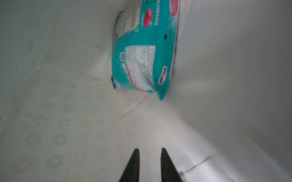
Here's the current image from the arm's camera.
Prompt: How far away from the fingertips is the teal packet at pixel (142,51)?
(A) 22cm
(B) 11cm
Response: B

